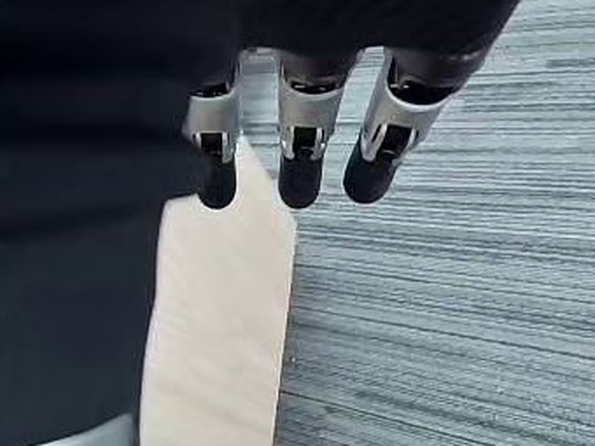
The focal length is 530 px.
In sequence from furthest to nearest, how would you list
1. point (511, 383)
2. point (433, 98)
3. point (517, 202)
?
point (517, 202) > point (511, 383) > point (433, 98)

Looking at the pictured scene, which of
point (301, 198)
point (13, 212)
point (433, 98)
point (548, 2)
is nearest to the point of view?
point (13, 212)

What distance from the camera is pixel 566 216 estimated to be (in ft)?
2.206

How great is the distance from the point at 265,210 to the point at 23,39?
62.2 centimetres

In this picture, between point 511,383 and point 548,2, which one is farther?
point 548,2

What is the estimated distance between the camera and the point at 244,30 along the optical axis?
72 millimetres

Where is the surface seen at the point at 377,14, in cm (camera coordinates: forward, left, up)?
(7.9, -1.1, 2.8)

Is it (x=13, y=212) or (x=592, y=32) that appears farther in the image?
(x=592, y=32)

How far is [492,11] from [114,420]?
7.8 centimetres

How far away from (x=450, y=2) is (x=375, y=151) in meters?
0.086

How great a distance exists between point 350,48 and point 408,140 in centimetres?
7.5

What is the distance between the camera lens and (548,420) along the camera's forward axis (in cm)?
56.2

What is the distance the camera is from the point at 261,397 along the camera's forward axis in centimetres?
63.0

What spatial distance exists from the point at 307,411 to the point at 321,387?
36 millimetres

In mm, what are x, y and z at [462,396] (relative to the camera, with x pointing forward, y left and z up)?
(601, -187, -197)

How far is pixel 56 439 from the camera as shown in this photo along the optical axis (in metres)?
0.054

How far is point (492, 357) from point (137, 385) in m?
0.617

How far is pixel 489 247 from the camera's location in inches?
26.93

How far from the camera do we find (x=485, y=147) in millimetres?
756

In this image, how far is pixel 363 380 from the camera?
646 mm

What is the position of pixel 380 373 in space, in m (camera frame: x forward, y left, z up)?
(0.644, -0.103, -0.185)

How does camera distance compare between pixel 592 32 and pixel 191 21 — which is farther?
pixel 592 32

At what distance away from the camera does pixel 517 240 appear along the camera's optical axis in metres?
0.676
